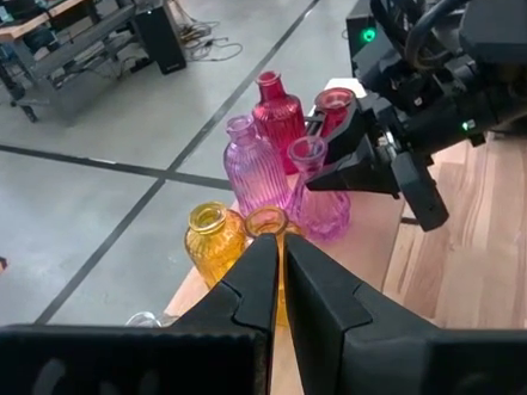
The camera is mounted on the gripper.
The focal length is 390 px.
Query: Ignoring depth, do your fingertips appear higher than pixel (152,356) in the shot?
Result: yes
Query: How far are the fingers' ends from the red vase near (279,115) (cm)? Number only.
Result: 35.8
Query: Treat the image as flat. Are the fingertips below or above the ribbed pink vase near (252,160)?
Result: below
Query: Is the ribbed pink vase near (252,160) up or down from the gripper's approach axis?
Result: down
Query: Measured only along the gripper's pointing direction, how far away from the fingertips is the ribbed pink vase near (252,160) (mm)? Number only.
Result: 278
